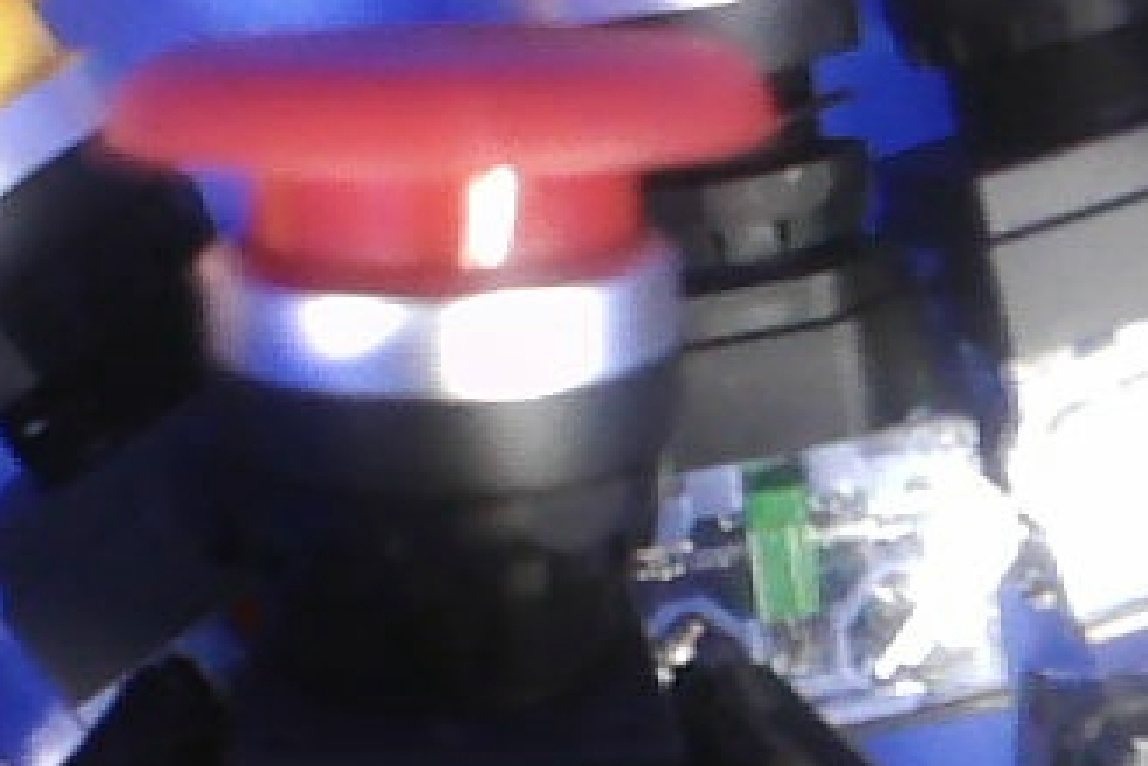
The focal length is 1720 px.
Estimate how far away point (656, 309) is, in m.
0.099
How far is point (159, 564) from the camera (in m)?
0.126
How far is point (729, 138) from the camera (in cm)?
9.3
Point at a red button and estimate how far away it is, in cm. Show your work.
Location: (421, 159)
Endpoints: (439, 29), (439, 295)
Size in the image = 295 − 29 = 266 px
Real size ≈ 1.4 cm
Distance = focal length × real size ÷ size in the image = 1720 × 1.4 ÷ 266 = 9.1 cm
